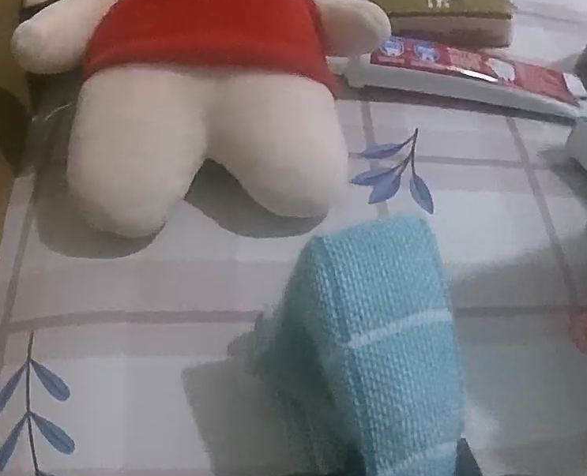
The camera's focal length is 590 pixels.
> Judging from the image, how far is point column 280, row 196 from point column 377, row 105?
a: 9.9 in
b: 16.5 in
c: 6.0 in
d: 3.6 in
d: 3.6 in
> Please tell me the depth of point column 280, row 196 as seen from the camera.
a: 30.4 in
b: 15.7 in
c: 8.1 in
c: 8.1 in
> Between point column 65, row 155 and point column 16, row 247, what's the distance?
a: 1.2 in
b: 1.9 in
b: 1.9 in
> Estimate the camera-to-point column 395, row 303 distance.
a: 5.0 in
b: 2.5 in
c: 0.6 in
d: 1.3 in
a: 5.0 in
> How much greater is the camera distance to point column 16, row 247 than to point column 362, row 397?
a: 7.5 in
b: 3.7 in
b: 3.7 in
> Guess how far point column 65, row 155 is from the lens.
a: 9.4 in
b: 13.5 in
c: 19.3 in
a: 9.4 in
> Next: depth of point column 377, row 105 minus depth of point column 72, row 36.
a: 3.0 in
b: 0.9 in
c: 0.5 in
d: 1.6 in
a: 3.0 in
